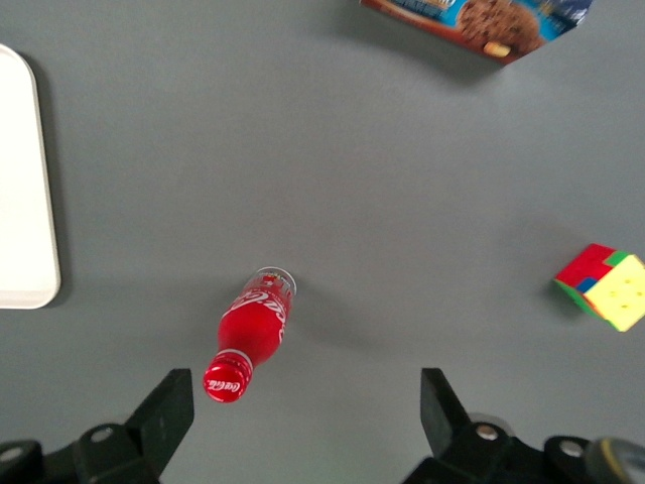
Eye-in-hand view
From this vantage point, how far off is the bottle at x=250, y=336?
~28.7 centimeters
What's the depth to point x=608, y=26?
~37.5 centimeters
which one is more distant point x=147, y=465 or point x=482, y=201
Point x=482, y=201
